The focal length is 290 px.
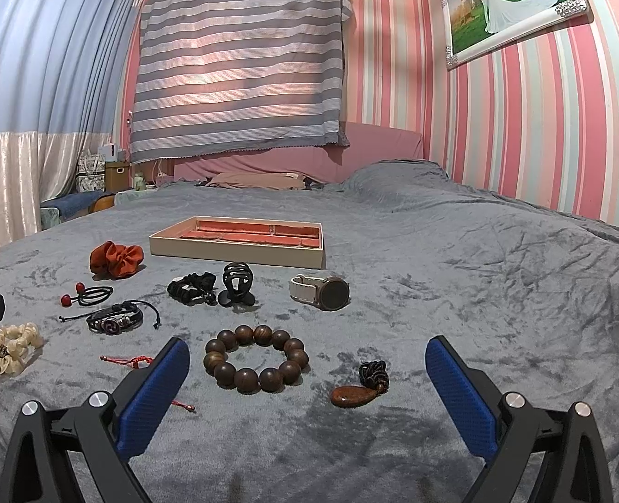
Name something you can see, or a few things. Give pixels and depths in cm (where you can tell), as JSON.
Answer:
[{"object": "grey plush bedspread", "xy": [466, 261], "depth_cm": 48.7}, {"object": "black knotted cord", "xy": [374, 374]}, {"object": "dark wooden bead bracelet", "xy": [257, 358]}, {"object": "white-strapped round-faced watch", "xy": [321, 291], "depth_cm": 35.1}]

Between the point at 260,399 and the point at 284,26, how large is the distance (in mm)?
2427

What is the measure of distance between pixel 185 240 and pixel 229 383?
0.340 m

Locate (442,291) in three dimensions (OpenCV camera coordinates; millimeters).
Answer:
(209, 61, 413)

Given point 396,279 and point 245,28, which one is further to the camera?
point 245,28

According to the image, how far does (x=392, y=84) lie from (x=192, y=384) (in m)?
2.532

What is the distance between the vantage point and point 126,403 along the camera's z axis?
0.061 meters

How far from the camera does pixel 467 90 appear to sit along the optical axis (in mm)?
1434

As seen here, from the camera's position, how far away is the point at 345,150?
2088mm

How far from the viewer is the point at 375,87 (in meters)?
2.062

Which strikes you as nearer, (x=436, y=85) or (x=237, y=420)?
(x=237, y=420)

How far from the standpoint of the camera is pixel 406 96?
6.865 feet

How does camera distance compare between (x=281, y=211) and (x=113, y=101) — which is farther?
(x=113, y=101)

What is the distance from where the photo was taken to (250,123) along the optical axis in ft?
6.474

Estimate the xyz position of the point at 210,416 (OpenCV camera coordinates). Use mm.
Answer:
(-71, 118, 172)

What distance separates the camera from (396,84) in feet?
6.756

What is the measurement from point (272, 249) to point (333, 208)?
2.492 ft

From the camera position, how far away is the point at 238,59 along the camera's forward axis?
1.810 metres
